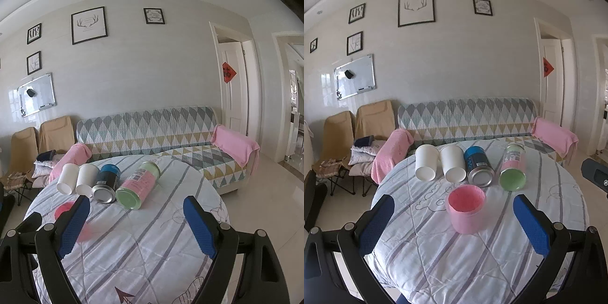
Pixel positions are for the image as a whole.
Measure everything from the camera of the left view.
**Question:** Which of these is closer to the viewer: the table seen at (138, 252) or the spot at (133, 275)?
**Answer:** The spot at (133, 275).

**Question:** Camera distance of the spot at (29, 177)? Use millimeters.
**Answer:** About 1053 mm.

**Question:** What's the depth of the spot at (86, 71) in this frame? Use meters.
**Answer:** About 1.288 m.

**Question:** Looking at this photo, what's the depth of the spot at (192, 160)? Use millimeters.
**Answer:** About 1257 mm.

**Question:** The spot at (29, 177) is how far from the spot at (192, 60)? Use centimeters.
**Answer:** About 224.2 cm.

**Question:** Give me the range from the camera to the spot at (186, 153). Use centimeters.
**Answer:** About 137.3 cm.

